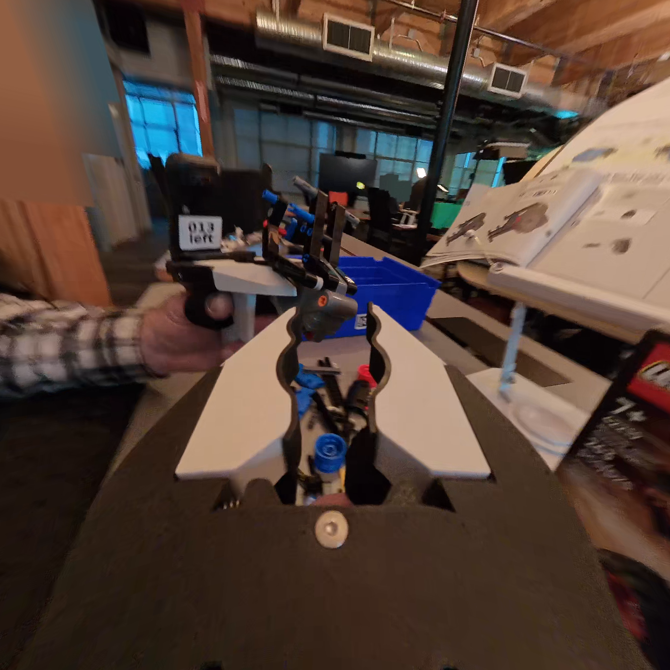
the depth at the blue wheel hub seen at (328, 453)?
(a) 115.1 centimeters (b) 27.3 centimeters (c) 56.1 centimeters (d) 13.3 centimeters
b
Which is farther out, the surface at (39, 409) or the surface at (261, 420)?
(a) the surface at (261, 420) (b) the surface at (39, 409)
b
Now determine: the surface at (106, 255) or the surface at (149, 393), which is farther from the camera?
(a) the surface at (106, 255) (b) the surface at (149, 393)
a
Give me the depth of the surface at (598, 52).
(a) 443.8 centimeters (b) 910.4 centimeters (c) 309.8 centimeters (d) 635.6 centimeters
a
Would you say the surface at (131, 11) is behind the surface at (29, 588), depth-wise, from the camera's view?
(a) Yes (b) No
a
